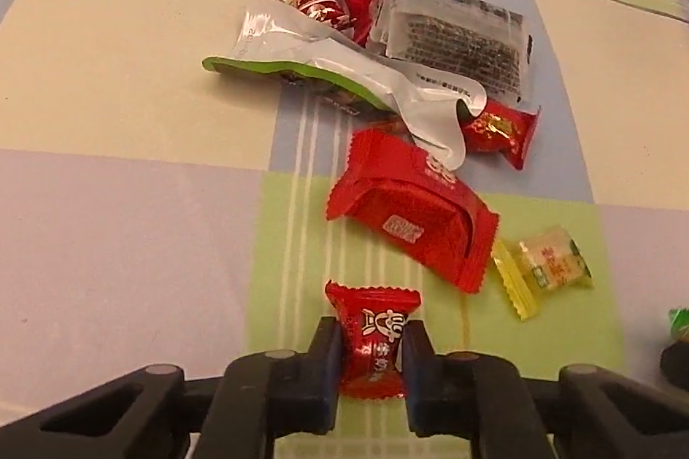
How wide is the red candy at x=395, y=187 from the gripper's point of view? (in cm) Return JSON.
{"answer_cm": 3.4}
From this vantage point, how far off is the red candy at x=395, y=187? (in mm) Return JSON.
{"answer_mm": 188}
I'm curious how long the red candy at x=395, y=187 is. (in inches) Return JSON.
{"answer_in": 2.4}
